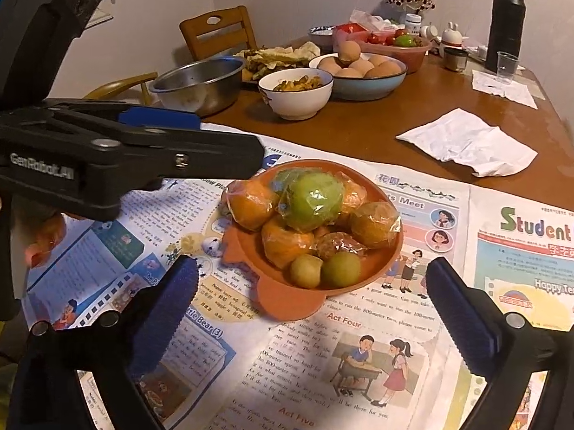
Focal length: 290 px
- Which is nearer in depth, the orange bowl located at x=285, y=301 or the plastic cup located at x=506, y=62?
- The orange bowl
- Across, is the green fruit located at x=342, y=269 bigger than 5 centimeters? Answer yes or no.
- No
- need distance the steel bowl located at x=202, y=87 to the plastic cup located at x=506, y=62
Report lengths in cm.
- 70.6 centimeters
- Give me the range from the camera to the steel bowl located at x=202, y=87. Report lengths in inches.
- 15.9 inches
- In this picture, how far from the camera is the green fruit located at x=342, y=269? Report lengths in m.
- 0.183 meters
